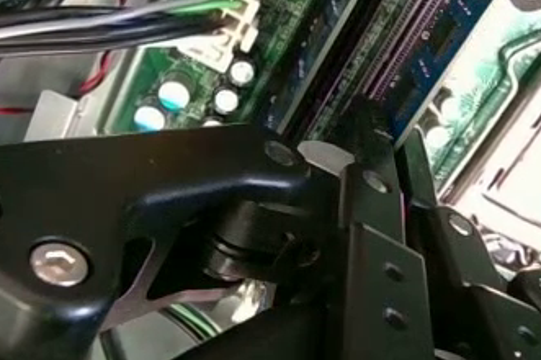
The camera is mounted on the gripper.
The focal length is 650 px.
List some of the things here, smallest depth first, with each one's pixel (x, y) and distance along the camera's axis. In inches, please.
cylindrical capacitor: [242, 72]; 6.3 in
cylindrical capacitor: [226, 100]; 6.4 in
cylindrical capacitor: [174, 94]; 6.5 in
cylindrical capacitor: [149, 118]; 6.7 in

